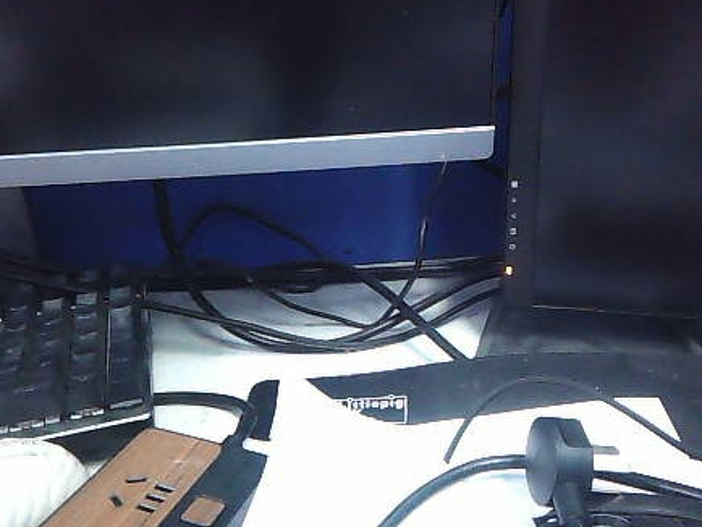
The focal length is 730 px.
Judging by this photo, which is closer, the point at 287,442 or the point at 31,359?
the point at 287,442

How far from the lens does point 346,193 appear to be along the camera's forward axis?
54.6 cm

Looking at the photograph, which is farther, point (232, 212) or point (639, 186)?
point (232, 212)

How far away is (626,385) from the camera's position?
39.4 centimetres

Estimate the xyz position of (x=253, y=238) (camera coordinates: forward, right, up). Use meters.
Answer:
(0.553, -0.074, 0.019)

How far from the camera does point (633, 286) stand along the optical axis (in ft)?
1.36

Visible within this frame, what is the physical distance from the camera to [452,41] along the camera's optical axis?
356 millimetres

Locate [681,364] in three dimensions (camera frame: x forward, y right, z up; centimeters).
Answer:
(40.2, 17.7, -5.5)

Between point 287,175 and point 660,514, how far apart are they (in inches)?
13.56

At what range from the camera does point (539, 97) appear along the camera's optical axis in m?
0.37

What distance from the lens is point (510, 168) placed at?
0.40 m

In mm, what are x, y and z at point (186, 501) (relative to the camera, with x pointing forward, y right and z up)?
(294, -67, -98)

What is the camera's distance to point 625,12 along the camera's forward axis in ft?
1.15

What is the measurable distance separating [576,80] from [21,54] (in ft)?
0.86

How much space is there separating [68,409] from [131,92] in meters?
0.15

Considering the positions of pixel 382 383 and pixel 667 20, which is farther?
pixel 382 383

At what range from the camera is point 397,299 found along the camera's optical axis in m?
0.47

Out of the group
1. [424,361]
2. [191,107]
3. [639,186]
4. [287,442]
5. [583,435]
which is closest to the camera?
[583,435]

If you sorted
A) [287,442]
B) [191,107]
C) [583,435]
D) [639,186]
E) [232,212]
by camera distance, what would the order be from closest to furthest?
1. [583,435]
2. [287,442]
3. [191,107]
4. [639,186]
5. [232,212]

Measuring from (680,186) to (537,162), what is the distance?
0.232ft

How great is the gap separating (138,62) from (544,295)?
0.827 ft

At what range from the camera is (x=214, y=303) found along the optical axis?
51.8 centimetres

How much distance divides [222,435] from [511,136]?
0.715ft
